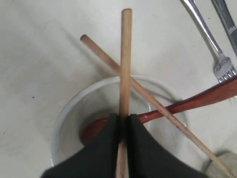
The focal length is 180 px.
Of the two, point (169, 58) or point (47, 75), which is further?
point (169, 58)

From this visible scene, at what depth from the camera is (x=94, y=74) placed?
0.19 metres

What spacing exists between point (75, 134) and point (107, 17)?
0.413ft

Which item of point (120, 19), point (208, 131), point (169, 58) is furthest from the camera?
point (208, 131)

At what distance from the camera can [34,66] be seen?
176 mm

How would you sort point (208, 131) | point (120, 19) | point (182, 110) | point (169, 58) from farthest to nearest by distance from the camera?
point (208, 131) > point (169, 58) > point (120, 19) > point (182, 110)

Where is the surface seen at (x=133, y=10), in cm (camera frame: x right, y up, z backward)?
(1.5, 7.1, -18.4)

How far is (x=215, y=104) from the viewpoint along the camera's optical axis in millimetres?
253

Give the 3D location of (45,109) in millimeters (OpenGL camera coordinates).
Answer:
(-76, -30, -193)

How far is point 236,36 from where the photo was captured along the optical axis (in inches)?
8.82

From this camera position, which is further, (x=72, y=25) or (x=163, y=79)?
(x=163, y=79)

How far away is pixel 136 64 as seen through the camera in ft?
0.67

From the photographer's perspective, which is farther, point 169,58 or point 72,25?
point 169,58

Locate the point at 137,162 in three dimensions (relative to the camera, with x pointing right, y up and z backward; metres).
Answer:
(0.007, -0.029, -0.065)

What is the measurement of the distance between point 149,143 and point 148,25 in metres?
0.14

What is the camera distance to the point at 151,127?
0.21m

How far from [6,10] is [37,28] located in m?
0.03

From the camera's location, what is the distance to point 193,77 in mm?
230

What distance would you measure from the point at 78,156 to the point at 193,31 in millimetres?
192

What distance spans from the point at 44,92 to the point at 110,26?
9.4cm

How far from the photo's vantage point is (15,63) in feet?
0.56

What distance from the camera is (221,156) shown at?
271 millimetres

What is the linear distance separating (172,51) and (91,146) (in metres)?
0.16
